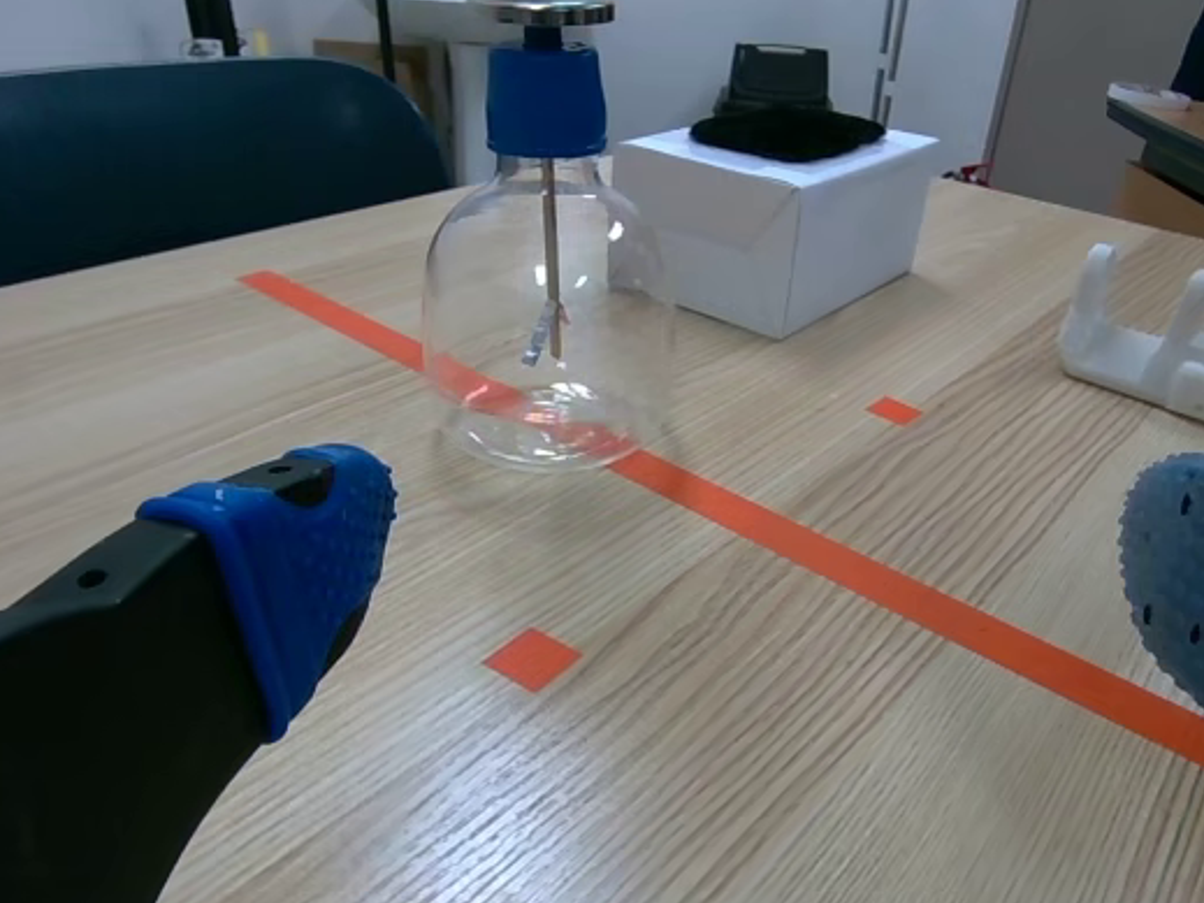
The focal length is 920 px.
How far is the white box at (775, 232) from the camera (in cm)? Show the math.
Physical size ≈ 8.4 cm
Endpoints: (774, 337), (776, 161)
Size in pixels = √((776 - 774)² + (337 - 161)²) = 176 px
Distance from the camera = focal length × physical size / size in pixels = 920 × 8.4 / 176 = 43.9 cm
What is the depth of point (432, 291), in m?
0.318
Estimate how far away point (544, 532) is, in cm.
31.3
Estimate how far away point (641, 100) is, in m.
2.670
